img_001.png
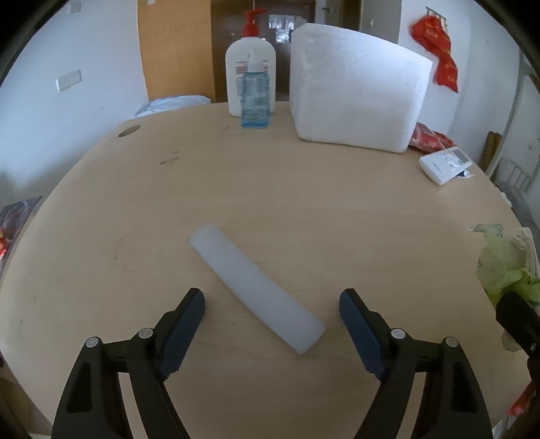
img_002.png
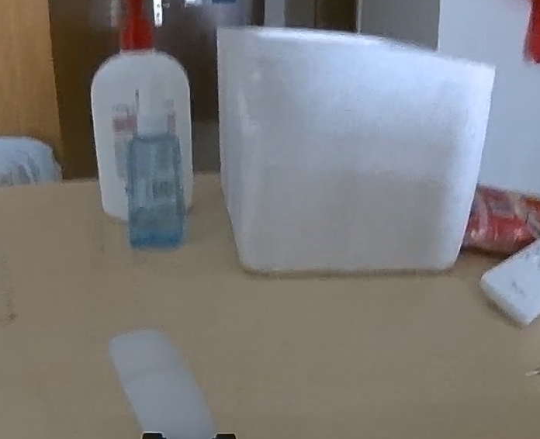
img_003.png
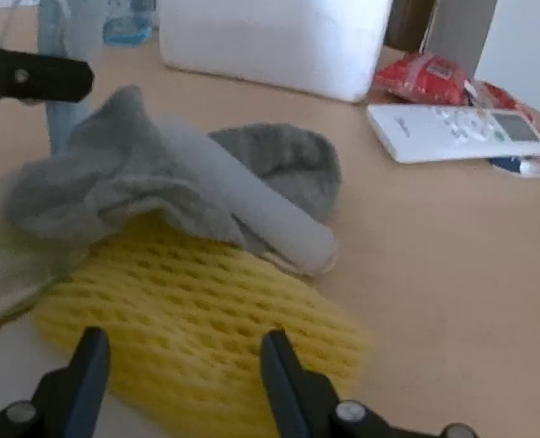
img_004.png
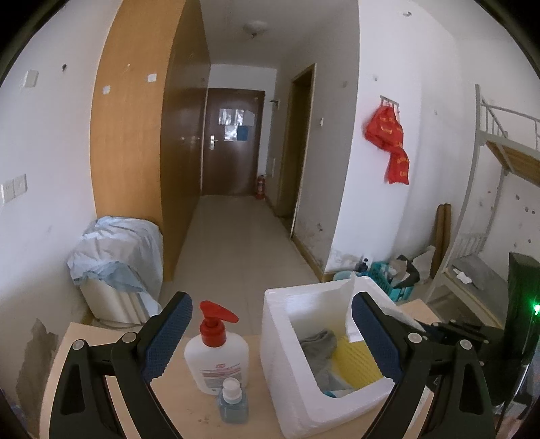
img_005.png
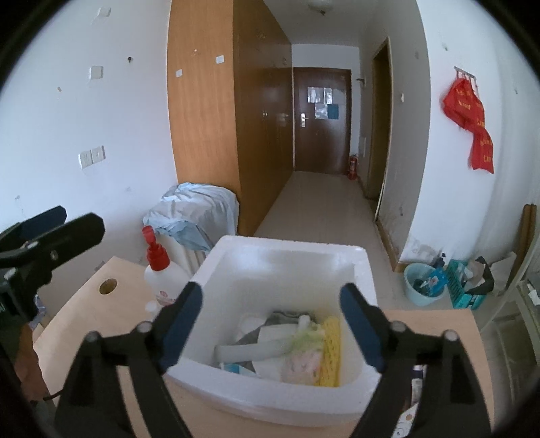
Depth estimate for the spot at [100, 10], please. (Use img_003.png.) 135 millimetres
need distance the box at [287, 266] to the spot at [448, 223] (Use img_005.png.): 1513 millimetres
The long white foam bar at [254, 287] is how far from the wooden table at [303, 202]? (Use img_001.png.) 90 millimetres
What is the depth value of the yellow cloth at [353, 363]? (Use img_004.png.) 256 millimetres
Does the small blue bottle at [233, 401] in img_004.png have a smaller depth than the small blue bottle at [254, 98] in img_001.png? yes
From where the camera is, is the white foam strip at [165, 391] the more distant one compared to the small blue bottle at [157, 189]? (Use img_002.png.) no
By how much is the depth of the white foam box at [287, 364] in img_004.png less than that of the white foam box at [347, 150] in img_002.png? 123 millimetres
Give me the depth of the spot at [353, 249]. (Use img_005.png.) 223 millimetres
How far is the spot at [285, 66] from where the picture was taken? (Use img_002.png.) 271 millimetres
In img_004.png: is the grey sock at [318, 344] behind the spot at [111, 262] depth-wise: no
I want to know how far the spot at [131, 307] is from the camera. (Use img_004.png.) 1009 millimetres
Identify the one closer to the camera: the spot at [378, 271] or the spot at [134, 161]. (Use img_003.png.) the spot at [134, 161]
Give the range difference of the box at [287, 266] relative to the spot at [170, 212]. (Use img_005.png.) -1019 millimetres
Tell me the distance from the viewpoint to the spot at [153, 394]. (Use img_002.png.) 130 millimetres
